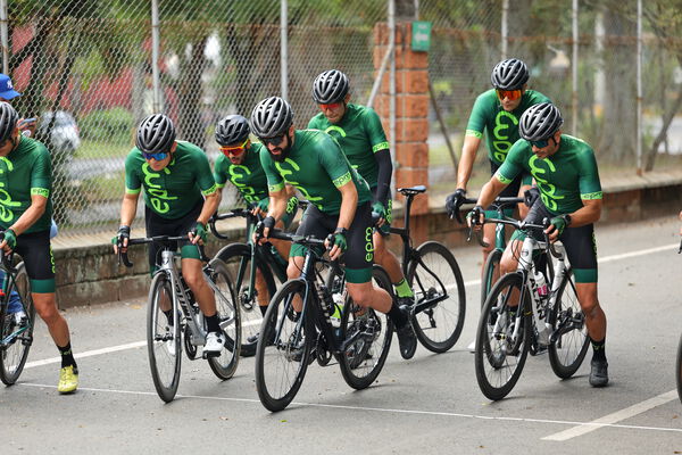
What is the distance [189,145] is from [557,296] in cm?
262

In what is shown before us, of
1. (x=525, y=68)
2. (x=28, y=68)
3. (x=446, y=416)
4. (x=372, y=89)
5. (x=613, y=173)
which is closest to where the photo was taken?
(x=446, y=416)

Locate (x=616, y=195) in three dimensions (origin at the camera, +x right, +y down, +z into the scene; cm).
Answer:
(388, -46, 3600)

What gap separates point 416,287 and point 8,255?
372cm

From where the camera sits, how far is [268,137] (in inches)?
604

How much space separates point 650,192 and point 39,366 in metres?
20.4

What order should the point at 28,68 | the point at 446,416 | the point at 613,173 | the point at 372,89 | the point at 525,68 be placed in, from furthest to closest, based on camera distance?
the point at 613,173
the point at 372,89
the point at 28,68
the point at 525,68
the point at 446,416

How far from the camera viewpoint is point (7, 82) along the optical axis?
64.6 ft

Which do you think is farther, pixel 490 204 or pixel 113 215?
pixel 113 215

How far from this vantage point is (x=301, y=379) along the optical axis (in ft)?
51.2

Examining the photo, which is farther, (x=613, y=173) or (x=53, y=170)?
(x=613, y=173)

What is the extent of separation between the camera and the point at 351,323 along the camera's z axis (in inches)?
644

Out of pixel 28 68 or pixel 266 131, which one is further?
pixel 28 68

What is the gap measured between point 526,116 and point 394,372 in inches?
96.3

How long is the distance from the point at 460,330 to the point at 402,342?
168cm

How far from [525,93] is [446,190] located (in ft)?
43.5

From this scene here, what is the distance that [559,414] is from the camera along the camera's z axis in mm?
15031

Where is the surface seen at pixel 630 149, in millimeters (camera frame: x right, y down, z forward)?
(4277, -1151, 37812)

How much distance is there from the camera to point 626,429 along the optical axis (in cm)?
1431

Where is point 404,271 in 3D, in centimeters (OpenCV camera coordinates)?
(47, 32, 1891)

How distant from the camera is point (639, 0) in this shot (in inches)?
1494

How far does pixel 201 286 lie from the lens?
16562 millimetres

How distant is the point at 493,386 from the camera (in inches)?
619
